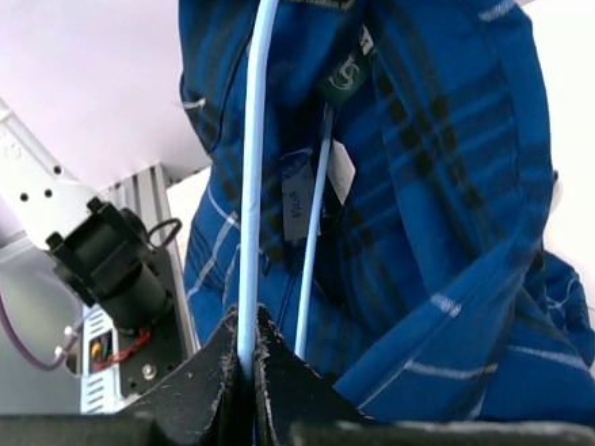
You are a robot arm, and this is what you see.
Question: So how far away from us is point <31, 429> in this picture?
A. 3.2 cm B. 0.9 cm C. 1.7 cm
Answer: A

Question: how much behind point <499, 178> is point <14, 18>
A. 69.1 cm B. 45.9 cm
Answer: B

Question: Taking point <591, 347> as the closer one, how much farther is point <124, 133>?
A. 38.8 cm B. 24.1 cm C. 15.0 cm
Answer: A

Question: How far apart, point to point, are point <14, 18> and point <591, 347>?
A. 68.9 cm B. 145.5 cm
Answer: A

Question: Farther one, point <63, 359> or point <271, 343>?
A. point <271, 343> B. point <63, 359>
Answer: B

